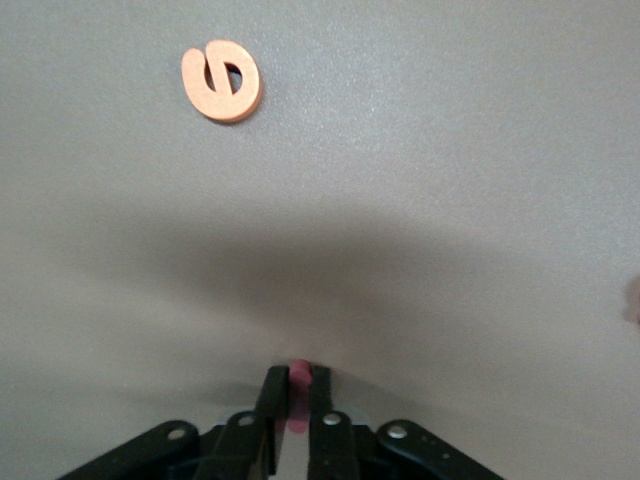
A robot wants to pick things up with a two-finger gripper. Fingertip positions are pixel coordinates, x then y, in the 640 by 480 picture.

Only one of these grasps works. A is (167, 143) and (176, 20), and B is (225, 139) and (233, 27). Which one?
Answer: B

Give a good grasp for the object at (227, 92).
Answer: [[181, 134], [273, 33]]

